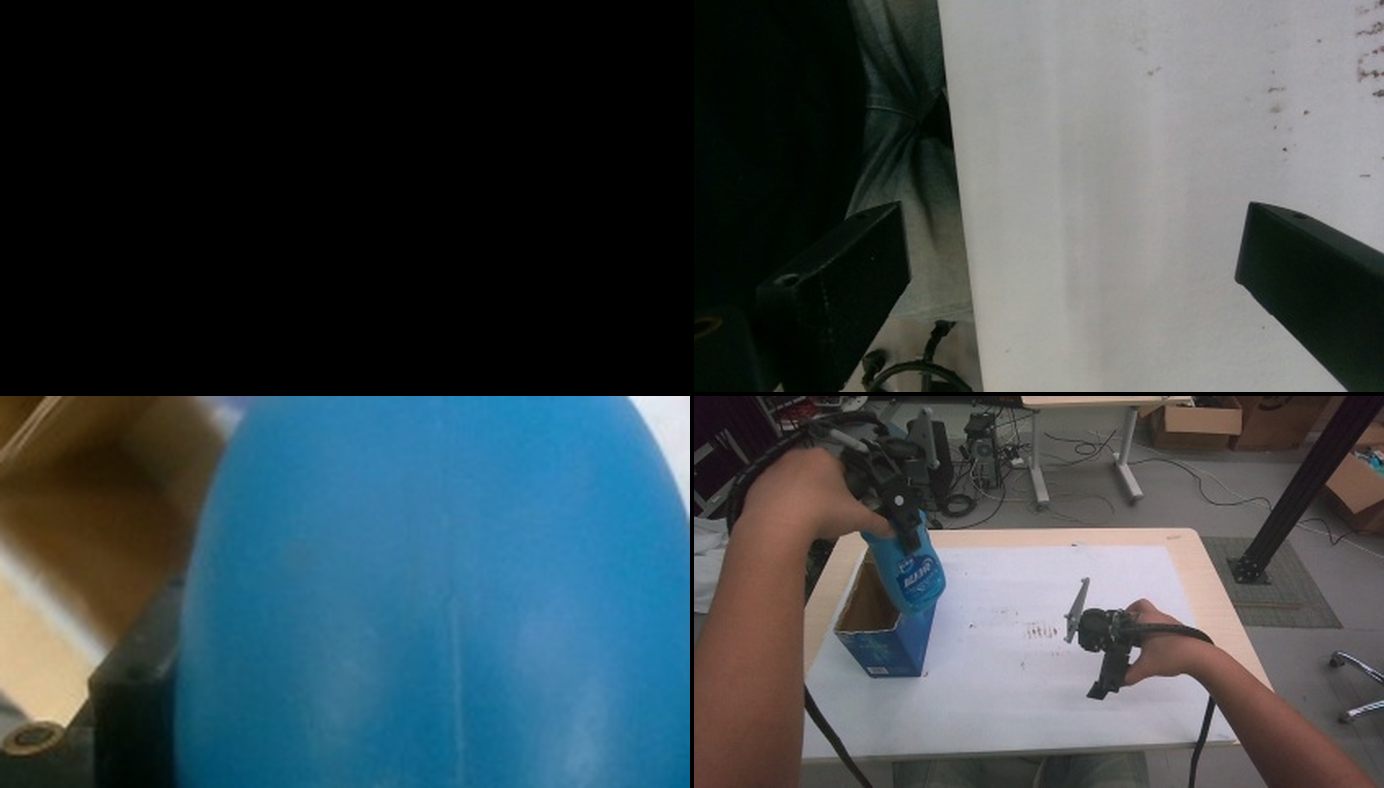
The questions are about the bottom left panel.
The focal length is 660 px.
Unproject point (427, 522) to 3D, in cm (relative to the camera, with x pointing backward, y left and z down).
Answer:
(-6.9, -0.9, -0.7)

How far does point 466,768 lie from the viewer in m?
0.063

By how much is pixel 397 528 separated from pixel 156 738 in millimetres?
37

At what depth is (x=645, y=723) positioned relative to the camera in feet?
0.215

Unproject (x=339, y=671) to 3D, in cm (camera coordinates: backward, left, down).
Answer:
(-6.7, 0.1, 0.8)

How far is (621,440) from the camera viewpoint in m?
0.079

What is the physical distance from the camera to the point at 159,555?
0.353m

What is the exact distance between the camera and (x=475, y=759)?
6.3 centimetres

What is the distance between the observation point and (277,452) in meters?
0.078

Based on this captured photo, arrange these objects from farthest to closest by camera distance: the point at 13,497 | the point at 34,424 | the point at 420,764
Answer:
the point at 13,497 > the point at 34,424 > the point at 420,764

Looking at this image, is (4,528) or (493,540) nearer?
(493,540)

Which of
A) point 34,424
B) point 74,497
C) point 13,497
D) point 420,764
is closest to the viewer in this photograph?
point 420,764

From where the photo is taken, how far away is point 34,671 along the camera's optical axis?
1.569 ft

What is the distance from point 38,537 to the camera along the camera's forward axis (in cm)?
27.3

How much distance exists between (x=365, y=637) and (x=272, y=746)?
0.048ft

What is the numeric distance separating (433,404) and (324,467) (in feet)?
0.050

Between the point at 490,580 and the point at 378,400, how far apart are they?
2.6cm

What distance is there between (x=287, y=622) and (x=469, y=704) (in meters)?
0.020

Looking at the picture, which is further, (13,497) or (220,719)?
(13,497)

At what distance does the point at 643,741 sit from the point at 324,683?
3.2 centimetres

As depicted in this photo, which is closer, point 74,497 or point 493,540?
point 493,540

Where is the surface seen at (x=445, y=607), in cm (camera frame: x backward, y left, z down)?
(-6.6, -1.0, 0.2)

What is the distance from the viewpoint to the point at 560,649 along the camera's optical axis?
0.065m
